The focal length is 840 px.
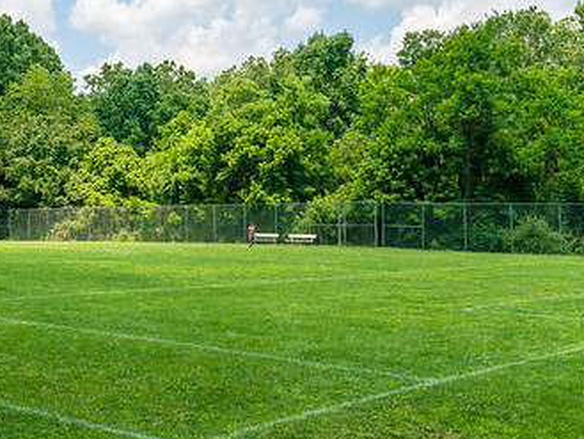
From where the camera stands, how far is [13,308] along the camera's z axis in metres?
13.3

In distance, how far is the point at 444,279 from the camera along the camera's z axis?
20.9 meters

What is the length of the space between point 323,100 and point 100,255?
35.4 m

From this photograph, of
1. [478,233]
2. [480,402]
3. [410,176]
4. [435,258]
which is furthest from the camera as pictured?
[410,176]

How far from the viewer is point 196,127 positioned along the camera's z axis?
56.5m

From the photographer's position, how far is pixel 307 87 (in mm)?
69417

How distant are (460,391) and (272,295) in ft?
28.6

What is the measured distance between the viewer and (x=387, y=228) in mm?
41921

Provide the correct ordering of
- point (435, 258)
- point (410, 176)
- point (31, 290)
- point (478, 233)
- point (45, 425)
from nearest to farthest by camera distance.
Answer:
point (45, 425) < point (31, 290) < point (435, 258) < point (478, 233) < point (410, 176)

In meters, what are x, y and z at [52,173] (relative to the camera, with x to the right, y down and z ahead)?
(-18.18, -3.50, 62.03)

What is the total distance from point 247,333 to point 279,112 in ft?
151

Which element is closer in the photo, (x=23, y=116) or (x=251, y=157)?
(x=251, y=157)

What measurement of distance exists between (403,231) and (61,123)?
3446cm

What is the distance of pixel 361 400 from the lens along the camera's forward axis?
7.26 metres

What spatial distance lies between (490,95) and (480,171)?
4.34 metres

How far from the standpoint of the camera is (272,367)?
8.61 metres

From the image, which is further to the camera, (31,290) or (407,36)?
(407,36)

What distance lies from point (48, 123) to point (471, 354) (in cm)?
6020

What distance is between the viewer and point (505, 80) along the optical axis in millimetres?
45485

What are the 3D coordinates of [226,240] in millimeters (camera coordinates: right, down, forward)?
(-3845, 1166, 48542)

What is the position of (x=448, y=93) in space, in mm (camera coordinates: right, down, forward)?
(8345, -6848, 45350)

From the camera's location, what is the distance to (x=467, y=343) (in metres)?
10.4

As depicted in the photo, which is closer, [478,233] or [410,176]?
[478,233]
